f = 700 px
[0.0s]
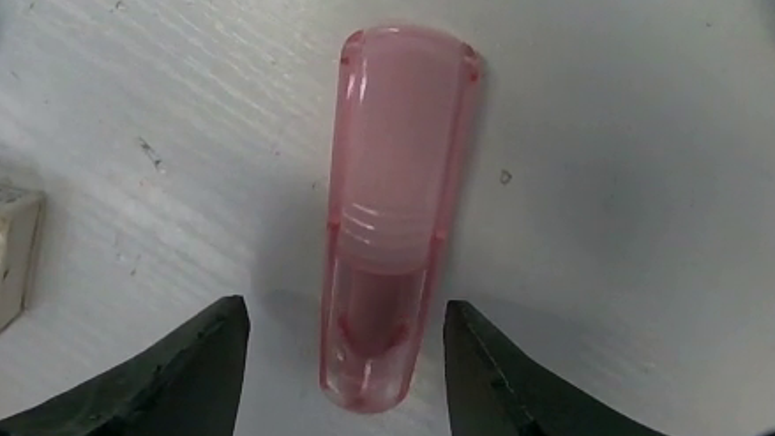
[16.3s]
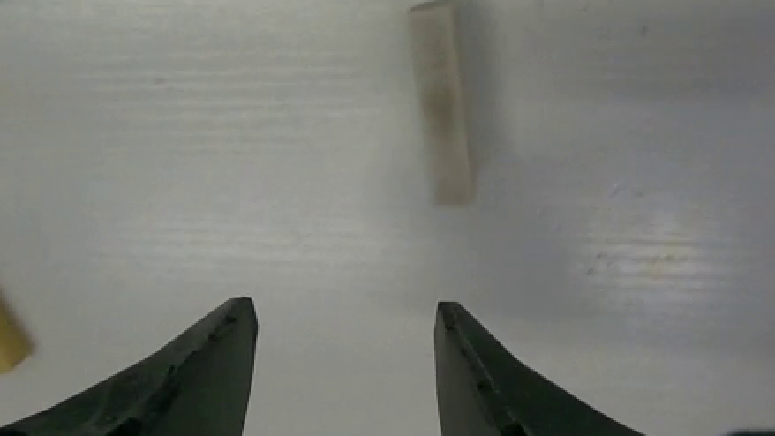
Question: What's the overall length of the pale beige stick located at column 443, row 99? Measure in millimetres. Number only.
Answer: 56

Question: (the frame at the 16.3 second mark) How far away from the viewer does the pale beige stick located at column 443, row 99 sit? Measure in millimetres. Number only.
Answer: 186

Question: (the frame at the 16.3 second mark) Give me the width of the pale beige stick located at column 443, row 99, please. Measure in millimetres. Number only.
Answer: 12

